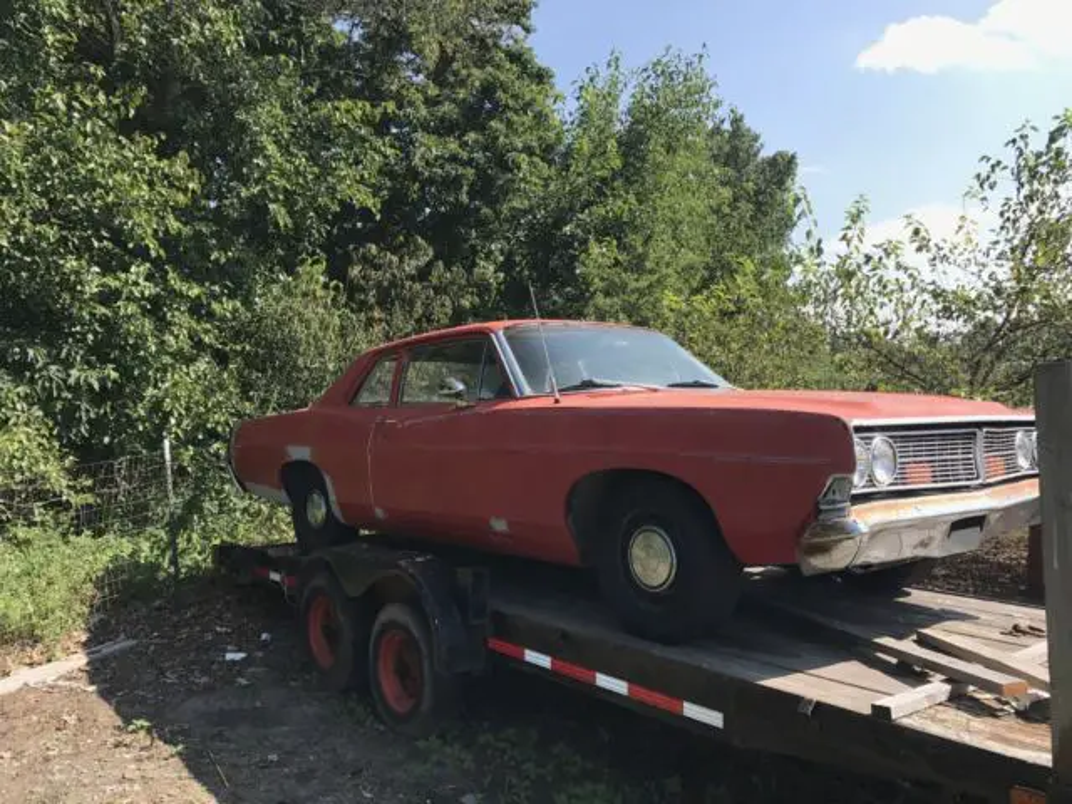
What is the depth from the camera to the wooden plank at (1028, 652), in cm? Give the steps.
Edge pixels: (1013, 655), (1046, 640)
Actual span across the view ≈ 13.4 cm
Apparent span = √((1046 - 1013)² + (655 - 640)²) = 36 px
Focal length ≈ 870 px
Distance = focal length × actual span / apparent span = 870 × 13.4 / 36 = 323.8 cm
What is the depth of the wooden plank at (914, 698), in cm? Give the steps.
Edge pixels: (872, 715), (965, 684)
Actual span across the view ≈ 29.9 cm
Apparent span = √((965 - 872)² + (715 - 684)²) = 98 px
Distance = focal length × actual span / apparent span = 870 × 29.9 / 98 = 265.4 cm
